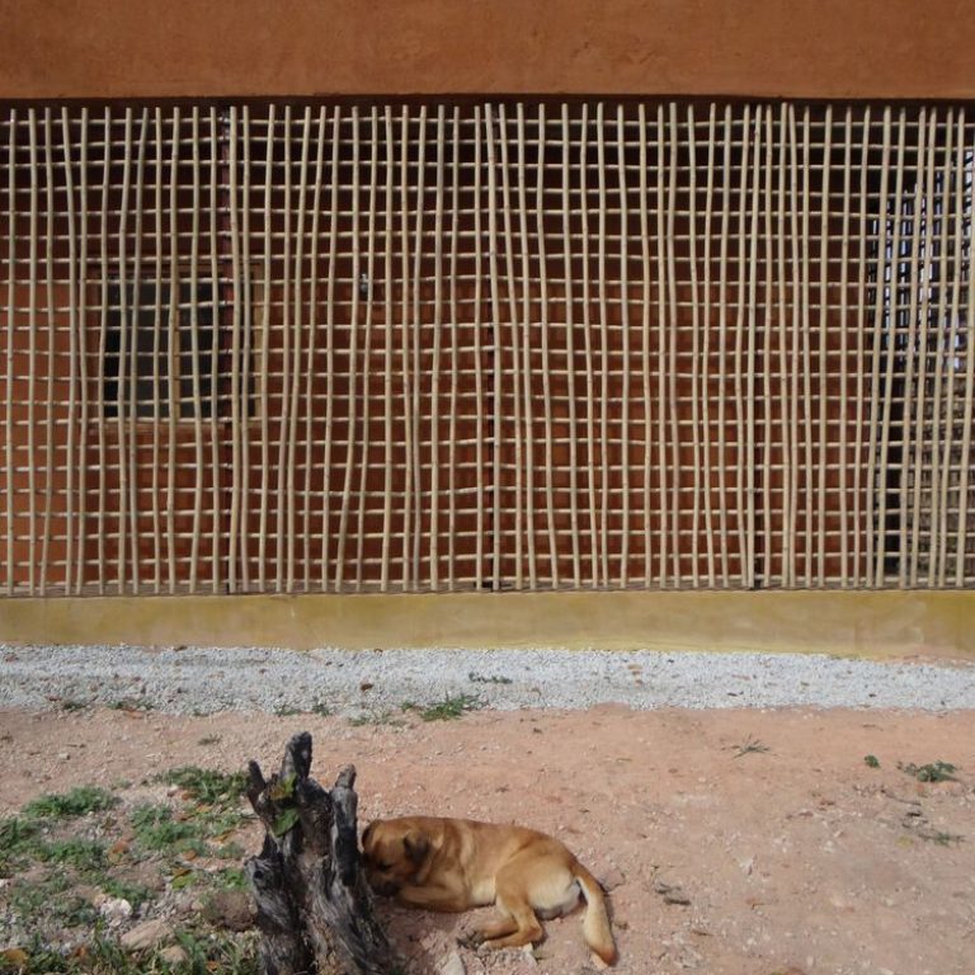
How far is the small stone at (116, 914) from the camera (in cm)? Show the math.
Edges: (99, 912), (133, 912)
Actual span ≈ 9.3 cm
Span in pixels = 133 - 99 = 34 px
Focal length ≈ 920 px
Distance from the camera = focal length × actual span / span in pixels = 920 × 9.3 / 34 = 251.6 cm
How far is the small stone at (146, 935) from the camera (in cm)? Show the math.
Edges: (123, 947), (169, 925)
Actual span ≈ 13.2 cm
Span in pixels = √((169 - 123)² + (947 - 925)²) = 51 px
Distance from the camera = focal length × actual span / span in pixels = 920 × 13.2 / 51 = 238.1 cm
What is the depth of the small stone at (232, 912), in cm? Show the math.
Edges: (201, 912), (255, 912)
Actual span ≈ 14.3 cm
Span in pixels = 255 - 201 = 54 px
Distance from the camera = focal length × actual span / span in pixels = 920 × 14.3 / 54 = 243.6 cm
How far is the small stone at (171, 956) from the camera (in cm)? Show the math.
Edges: (159, 954), (187, 954)
Actual span ≈ 7.0 cm
Span in pixels = 187 - 159 = 28 px
Distance from the camera = focal length × actual span / span in pixels = 920 × 7.0 / 28 = 230.0 cm
